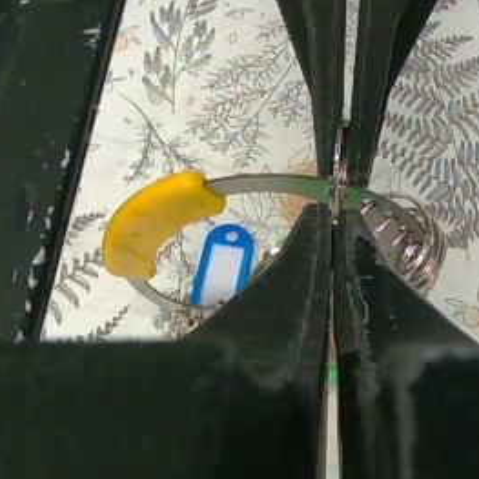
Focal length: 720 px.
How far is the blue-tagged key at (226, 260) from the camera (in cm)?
32.8
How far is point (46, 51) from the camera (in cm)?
37.0
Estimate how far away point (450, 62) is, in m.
0.40
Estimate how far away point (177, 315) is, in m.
0.31
